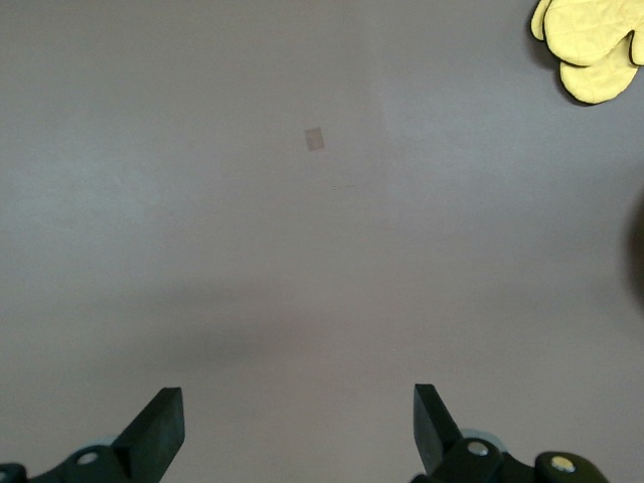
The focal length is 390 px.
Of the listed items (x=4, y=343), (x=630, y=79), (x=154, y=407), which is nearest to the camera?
(x=154, y=407)

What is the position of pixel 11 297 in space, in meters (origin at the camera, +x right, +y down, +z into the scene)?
(-0.475, 0.078, 0.586)

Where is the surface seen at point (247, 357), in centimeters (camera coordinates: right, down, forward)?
(-11.8, 16.9, 58.8)

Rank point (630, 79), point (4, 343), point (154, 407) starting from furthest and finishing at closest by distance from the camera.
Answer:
1. point (4, 343)
2. point (630, 79)
3. point (154, 407)

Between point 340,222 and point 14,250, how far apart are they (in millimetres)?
488

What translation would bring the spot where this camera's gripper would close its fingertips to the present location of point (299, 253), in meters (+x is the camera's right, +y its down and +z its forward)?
(-0.027, -0.052, 0.405)

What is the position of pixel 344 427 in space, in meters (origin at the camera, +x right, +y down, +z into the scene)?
(0.030, 0.279, 0.598)

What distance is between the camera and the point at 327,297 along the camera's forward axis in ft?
1.888

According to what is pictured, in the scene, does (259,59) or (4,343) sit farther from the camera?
(4,343)

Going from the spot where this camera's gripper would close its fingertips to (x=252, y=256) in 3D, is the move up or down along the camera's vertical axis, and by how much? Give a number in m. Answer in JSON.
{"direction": "up", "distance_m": 0.047}

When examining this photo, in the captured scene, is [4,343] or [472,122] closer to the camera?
[472,122]

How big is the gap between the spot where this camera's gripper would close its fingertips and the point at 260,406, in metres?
0.478

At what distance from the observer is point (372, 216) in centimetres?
56.3

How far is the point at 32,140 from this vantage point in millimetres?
561

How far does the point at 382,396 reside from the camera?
592 mm

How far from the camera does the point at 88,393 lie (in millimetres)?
600

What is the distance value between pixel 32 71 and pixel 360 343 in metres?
0.613

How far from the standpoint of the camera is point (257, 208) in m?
0.563

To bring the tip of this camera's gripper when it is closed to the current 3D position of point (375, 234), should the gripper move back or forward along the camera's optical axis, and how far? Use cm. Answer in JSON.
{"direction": "forward", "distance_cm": 40.1}

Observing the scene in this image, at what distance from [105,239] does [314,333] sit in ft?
1.115

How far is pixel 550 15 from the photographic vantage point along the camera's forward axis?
1.651 feet

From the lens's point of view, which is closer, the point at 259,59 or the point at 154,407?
the point at 154,407

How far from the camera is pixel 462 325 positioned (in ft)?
1.898

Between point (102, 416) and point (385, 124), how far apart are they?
618 millimetres

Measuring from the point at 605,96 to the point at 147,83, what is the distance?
0.635m

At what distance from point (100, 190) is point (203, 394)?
0.342 m

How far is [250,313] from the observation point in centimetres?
58.0
